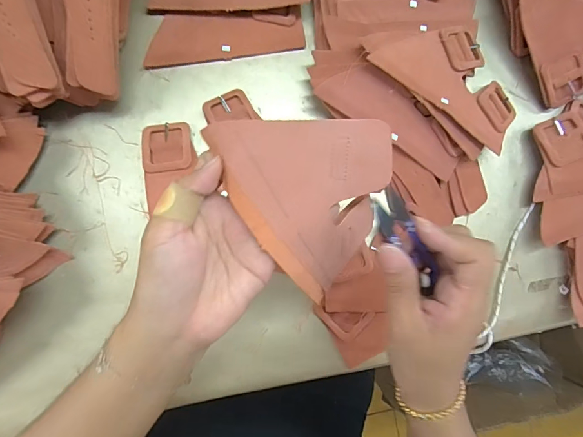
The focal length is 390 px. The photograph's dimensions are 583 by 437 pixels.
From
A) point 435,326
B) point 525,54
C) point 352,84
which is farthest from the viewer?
point 525,54

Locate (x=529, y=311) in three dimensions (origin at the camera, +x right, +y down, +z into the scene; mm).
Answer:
(252, 99, 401)

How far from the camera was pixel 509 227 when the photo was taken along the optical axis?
407 millimetres

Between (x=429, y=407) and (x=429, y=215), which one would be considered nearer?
(x=429, y=407)

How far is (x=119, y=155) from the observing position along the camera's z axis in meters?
0.385

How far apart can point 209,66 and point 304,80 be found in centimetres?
9.8

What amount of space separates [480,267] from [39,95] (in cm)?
35.7

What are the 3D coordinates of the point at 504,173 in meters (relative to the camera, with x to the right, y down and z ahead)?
(0.232, -0.049, 0.414)

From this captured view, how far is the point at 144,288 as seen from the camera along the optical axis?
0.222 metres

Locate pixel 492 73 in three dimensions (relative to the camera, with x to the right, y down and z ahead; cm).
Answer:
(22.2, -16.0, 42.1)

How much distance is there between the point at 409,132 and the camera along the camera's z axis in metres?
0.380

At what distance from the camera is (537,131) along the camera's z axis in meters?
0.402

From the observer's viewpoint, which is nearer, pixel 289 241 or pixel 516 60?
pixel 289 241

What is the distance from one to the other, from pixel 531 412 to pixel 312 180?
68.9 cm

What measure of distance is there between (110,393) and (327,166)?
0.192 metres

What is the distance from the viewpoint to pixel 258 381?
38.3cm

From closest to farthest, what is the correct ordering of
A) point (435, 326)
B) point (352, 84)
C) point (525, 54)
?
point (435, 326) < point (352, 84) < point (525, 54)

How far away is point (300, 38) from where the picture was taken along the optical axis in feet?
1.326

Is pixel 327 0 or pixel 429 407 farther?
pixel 327 0

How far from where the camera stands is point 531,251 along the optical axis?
40.5 cm

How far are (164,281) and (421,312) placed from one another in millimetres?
153

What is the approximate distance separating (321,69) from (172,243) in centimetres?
24.6

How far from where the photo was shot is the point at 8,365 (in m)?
0.367
